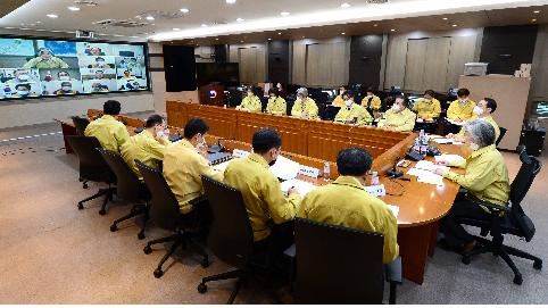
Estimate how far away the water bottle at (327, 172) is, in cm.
278.5
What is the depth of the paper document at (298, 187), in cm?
253.7
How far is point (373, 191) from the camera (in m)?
2.414
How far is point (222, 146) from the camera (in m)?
3.707
